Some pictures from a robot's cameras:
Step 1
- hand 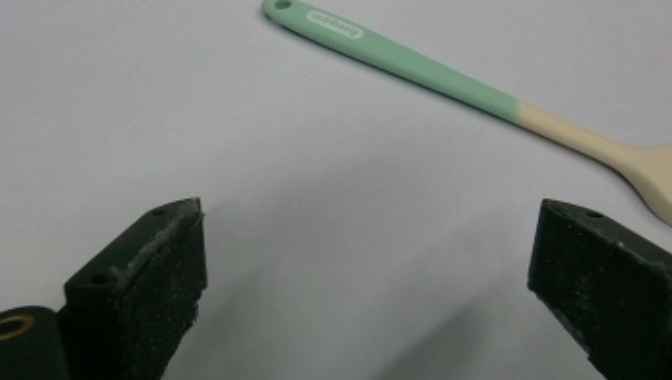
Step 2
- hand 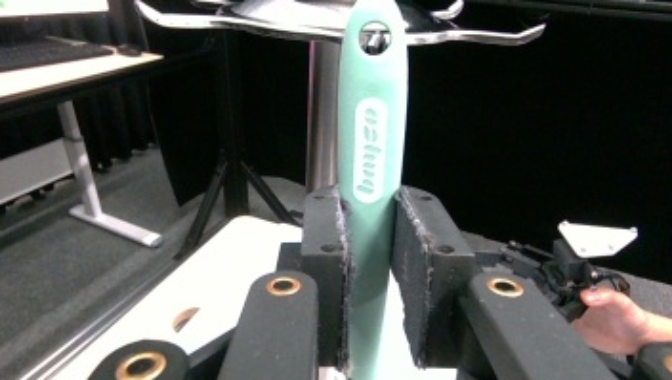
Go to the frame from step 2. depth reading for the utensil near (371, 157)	91 millimeters
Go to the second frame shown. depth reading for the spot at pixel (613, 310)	452 millimeters
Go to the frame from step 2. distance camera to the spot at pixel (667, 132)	1314 millimeters
